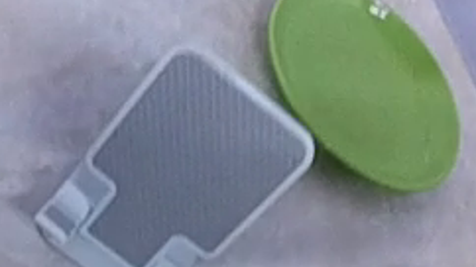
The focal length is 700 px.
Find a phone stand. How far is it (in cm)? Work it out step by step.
Location: (178, 175)
Edges: (106, 128), (239, 235)
Span in the image = √((239 − 106)² + (235 − 128)²) = 171 px
Actual span ≈ 6.5 cm
Depth = focal length × actual span ÷ span in the image = 700 × 6.5 ÷ 171 = 26.6 cm
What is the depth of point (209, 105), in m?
0.244
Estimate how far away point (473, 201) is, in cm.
45.6
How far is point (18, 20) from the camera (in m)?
0.318
